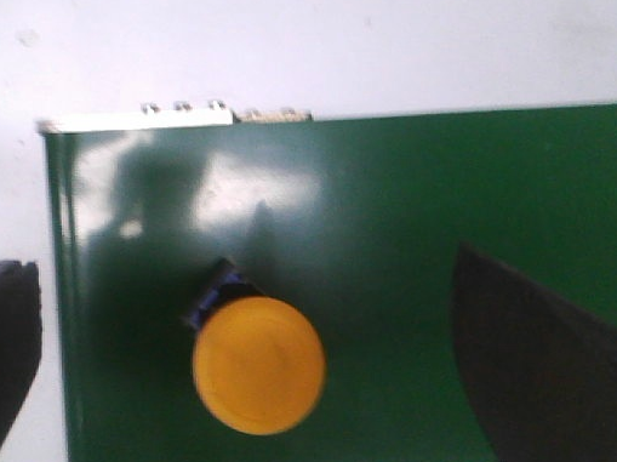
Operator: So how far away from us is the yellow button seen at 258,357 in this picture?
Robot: around 164 millimeters
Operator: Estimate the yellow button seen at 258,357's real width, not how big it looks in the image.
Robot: around 36 millimeters
